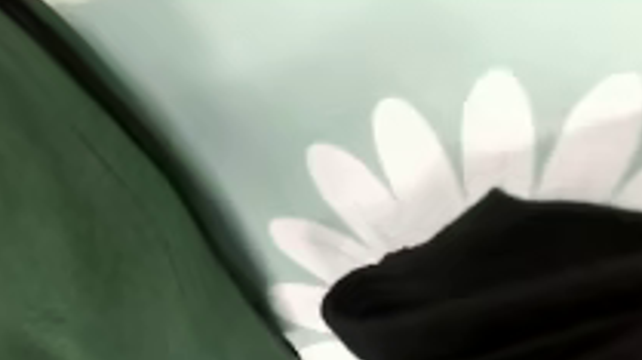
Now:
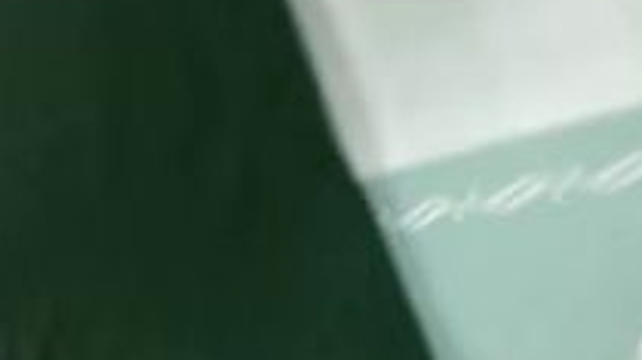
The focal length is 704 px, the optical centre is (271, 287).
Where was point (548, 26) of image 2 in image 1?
out of view
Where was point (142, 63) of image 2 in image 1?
out of view
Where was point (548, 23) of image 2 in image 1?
out of view
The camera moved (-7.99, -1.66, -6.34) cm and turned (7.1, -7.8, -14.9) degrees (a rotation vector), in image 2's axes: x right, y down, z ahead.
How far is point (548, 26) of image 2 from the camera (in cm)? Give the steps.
Same point in image 1: out of view, so can't triangulate
Estimated depth ~ 22.9 cm
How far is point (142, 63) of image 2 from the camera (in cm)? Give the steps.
Same point in image 1: out of view, so can't triangulate
Estimated depth ~ 33.1 cm
